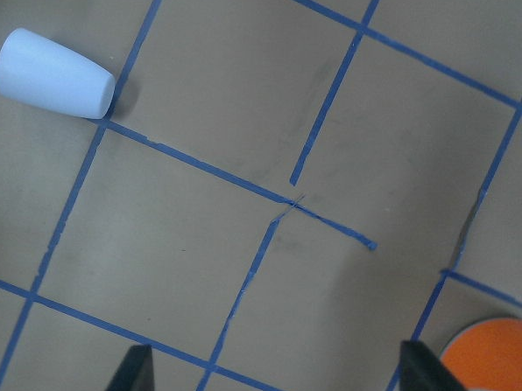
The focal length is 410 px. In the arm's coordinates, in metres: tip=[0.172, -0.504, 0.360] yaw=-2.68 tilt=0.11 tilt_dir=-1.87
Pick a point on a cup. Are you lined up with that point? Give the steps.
Cup: pixel (40, 73)
Where the gripper would land: (233, 245)
Offset right in the image ≈ -0.201 m
Offset up in the image ≈ 0.196 m
Image right, in the arm's axes = (cos(yaw), sin(yaw)) = (cos(-2.68), sin(-2.68)) = (-0.895, -0.445)
Image up, in the arm's axes = (-sin(yaw), cos(yaw)) = (0.445, -0.895)
Move = offset right * image right + offset up * image up = -0.201 * (-0.895, -0.445) + 0.196 * (0.445, -0.895) = (0.267, -0.086) m
New position = tip + move = (0.172, -0.504) + (0.267, -0.086) = (0.439, -0.590) m
Distance to move = sqrt(0.267^2 + (-0.086)^2) = 0.281 m
Lined up (within 0.02 m)? 0.281 >= 0.02, so no
